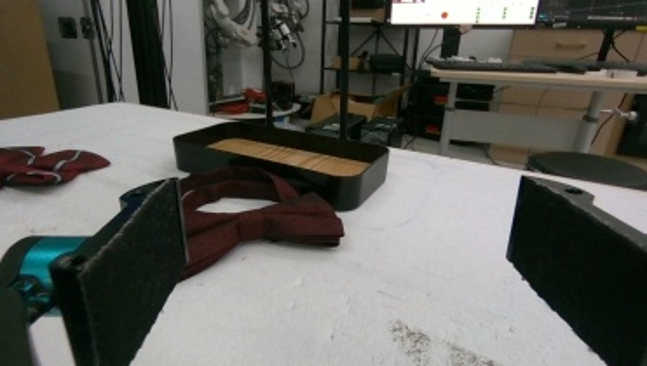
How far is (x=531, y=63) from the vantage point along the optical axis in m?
1.51

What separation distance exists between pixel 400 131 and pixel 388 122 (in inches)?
3.97

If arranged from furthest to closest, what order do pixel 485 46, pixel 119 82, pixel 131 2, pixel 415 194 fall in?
1. pixel 485 46
2. pixel 119 82
3. pixel 131 2
4. pixel 415 194

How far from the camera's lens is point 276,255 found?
0.788 feet

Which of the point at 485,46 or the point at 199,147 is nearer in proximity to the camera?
the point at 199,147

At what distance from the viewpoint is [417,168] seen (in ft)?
1.32

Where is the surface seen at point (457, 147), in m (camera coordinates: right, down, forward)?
(0.970, -0.260, 2.794)

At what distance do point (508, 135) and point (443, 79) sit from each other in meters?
0.63

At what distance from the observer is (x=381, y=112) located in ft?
8.59

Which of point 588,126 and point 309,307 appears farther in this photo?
point 588,126

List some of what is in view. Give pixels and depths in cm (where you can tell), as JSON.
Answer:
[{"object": "striped red bow tie", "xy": [13, 164]}, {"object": "black tray", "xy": [286, 175], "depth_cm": 30.7}, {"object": "plain dark red bow tie", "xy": [248, 213]}]

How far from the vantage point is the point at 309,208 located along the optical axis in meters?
0.27

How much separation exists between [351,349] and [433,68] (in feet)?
4.65

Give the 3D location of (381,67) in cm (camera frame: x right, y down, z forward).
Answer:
(44.1, -89.8, 294.8)

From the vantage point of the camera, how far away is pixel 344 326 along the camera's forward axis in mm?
186

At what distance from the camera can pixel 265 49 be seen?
1.305ft

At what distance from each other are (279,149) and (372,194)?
0.13 m

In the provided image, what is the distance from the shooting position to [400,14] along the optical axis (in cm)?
163.1
